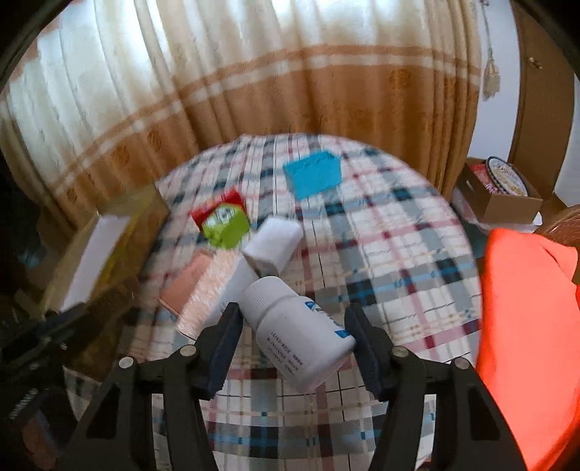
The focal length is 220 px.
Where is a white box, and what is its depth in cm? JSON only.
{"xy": [272, 245], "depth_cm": 19.9}
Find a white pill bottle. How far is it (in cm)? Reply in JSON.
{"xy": [297, 337], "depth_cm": 8.5}
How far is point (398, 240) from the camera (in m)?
0.190
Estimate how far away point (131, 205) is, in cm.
31.5
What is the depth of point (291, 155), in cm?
33.9
